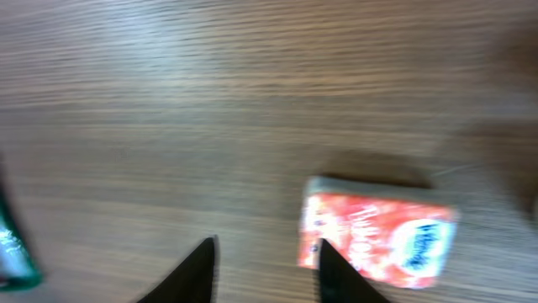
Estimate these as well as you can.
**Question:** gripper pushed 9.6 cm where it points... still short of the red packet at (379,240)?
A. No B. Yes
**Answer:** A

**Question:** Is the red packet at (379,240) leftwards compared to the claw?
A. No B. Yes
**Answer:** A

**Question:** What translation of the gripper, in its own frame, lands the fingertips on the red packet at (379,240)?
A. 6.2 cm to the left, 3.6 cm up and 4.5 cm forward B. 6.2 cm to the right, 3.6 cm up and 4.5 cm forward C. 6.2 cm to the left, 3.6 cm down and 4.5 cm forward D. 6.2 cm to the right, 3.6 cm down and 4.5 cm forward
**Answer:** D

